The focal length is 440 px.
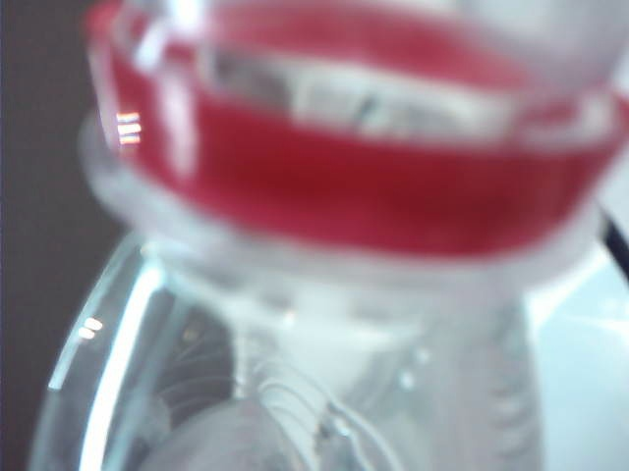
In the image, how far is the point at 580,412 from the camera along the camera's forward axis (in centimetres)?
16.1

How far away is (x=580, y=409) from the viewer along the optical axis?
16.1 cm

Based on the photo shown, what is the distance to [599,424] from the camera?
6.11 inches
